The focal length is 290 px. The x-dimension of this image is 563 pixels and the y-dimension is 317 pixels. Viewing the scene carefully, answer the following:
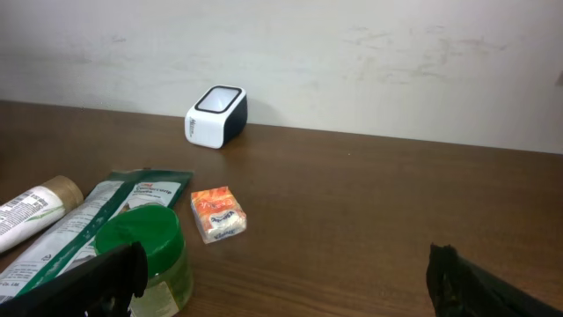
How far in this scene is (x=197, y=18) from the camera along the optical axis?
58.4cm

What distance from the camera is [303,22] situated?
540 mm

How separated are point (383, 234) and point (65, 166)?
20.45 inches

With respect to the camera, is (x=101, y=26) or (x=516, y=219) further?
(x=101, y=26)

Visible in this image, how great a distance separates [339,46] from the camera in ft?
1.783

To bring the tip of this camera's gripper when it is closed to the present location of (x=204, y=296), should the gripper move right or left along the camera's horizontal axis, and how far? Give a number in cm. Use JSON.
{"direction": "left", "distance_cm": 7.2}

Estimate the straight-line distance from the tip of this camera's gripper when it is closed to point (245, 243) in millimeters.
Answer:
251

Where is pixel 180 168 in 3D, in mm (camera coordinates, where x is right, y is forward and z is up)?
(-167, 485, -19)

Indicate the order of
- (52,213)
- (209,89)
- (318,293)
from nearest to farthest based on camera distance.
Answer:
(318,293) → (52,213) → (209,89)

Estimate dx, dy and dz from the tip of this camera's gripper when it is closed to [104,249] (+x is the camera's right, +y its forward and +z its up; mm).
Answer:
(-132, 119, -35)

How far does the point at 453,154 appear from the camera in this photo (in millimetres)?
532

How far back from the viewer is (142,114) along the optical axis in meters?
0.713

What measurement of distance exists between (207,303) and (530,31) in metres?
0.622

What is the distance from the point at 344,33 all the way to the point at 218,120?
0.933 feet

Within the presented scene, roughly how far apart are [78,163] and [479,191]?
0.663 m

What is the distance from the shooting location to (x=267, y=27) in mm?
559

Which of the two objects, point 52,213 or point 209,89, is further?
point 209,89

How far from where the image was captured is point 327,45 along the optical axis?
0.548 meters

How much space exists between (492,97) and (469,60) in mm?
85

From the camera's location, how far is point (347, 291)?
0.279m

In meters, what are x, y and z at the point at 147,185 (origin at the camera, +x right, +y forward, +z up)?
(-0.188, 0.406, -0.040)

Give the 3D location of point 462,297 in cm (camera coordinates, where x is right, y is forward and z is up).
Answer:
(5.0, 7.7, -3.8)

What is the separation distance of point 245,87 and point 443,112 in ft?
1.332

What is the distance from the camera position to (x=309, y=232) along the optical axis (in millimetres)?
353

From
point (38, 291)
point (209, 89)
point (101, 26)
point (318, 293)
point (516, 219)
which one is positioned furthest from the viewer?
point (101, 26)

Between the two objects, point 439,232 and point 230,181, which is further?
point 230,181

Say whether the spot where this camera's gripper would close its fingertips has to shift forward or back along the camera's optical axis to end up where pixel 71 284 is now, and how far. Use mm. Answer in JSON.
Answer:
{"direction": "back", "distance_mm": 28}
